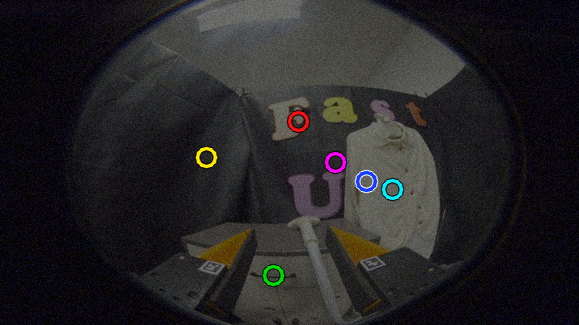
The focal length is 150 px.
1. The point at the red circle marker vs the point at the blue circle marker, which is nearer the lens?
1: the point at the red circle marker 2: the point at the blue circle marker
2: the point at the blue circle marker
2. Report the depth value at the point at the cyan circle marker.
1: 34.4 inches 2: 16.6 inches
2: 16.6 inches
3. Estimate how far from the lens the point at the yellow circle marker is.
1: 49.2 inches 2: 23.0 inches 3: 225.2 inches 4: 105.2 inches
2: 23.0 inches
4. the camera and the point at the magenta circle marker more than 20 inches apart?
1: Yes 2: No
1: Yes
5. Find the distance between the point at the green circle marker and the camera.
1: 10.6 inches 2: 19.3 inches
1: 10.6 inches
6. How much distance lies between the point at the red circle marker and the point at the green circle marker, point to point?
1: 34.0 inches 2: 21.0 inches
1: 34.0 inches
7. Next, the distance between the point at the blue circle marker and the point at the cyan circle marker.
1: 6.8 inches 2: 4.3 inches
2: 4.3 inches
